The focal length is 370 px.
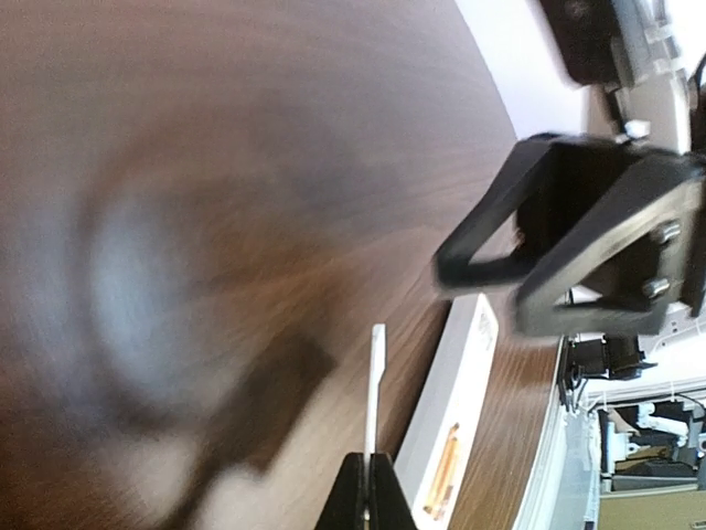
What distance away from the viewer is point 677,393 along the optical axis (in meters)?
0.606

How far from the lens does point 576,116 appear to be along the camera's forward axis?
573mm

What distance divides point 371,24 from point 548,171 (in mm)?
194

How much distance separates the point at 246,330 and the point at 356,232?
0.077 metres

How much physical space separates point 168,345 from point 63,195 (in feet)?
0.168

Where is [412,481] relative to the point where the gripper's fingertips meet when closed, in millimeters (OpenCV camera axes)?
(20, 36, 50)

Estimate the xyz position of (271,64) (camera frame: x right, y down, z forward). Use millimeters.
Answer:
(-42, -97, 149)

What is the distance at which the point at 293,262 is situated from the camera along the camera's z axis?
13.9 cm

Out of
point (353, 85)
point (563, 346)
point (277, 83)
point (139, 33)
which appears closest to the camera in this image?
point (139, 33)

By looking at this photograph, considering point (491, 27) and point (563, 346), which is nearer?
point (563, 346)

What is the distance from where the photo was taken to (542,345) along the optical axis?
430 mm

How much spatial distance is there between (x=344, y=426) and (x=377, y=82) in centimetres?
20.7

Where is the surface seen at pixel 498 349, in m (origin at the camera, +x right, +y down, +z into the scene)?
(0.113, 0.062, 0.292)

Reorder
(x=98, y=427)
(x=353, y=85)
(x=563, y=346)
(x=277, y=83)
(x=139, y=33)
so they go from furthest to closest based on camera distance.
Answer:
(x=563, y=346), (x=353, y=85), (x=277, y=83), (x=139, y=33), (x=98, y=427)

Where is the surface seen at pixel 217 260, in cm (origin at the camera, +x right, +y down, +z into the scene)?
(-4.6, -0.5, 11.3)

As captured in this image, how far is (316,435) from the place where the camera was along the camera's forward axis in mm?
128

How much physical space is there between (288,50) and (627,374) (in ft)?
1.951

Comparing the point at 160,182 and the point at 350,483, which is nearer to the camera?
the point at 350,483

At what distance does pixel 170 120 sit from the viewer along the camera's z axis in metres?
0.106

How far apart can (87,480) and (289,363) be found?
78 mm

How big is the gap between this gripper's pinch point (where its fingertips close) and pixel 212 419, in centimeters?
4.7

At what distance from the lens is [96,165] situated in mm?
84

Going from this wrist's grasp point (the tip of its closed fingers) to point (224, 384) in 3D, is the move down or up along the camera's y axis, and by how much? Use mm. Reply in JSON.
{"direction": "up", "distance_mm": 20}

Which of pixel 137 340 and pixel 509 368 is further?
pixel 509 368

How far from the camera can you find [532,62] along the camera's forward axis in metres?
0.582

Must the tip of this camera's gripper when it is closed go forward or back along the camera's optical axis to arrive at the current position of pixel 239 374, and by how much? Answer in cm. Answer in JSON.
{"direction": "forward", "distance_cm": 1.7}

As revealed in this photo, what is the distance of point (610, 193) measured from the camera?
98 mm
